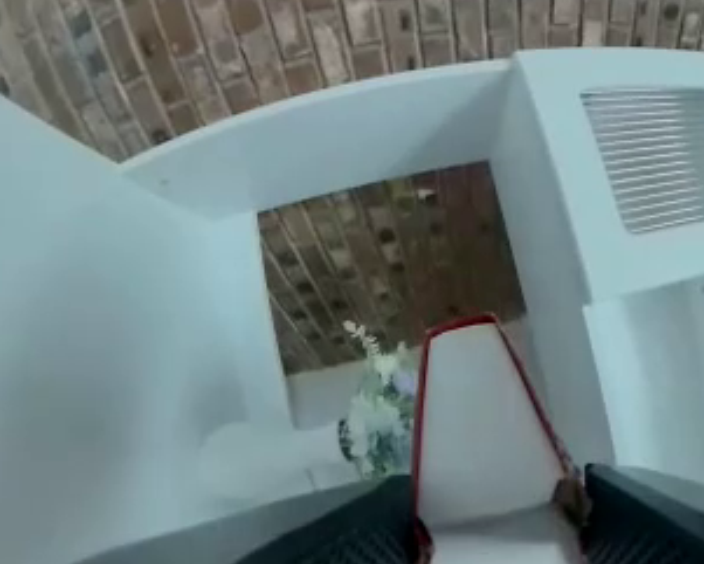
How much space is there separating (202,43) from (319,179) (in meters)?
0.33

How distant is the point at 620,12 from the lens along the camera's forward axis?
440 millimetres

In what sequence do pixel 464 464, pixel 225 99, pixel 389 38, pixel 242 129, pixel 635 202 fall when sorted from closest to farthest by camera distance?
pixel 464 464 → pixel 635 202 → pixel 242 129 → pixel 389 38 → pixel 225 99

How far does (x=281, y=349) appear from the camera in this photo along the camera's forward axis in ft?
3.69

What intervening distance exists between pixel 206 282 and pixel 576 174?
566 millimetres

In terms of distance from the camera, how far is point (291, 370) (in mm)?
1208

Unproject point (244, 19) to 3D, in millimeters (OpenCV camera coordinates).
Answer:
(-206, -425, 547)

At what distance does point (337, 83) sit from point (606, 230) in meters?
0.53

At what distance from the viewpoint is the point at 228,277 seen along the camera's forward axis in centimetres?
64.8

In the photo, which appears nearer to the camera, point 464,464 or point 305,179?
point 464,464

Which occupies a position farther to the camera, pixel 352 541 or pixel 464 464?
pixel 464 464

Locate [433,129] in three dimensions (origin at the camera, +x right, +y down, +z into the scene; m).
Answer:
(0.104, -0.216, 0.473)

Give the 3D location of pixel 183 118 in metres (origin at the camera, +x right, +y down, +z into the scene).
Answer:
(-0.330, -0.301, 0.666)

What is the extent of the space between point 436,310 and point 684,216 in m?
0.76

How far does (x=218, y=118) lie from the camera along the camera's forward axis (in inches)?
26.15

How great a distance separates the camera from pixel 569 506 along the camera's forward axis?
0.07 m

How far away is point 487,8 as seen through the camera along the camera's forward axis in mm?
494

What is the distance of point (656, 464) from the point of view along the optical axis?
1.389 ft

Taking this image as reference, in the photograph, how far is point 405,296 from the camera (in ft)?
3.16

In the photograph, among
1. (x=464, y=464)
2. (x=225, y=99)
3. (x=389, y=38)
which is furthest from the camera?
(x=225, y=99)

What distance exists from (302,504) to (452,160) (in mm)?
582

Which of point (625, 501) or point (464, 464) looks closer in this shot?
point (625, 501)

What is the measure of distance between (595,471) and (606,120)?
40.0 cm
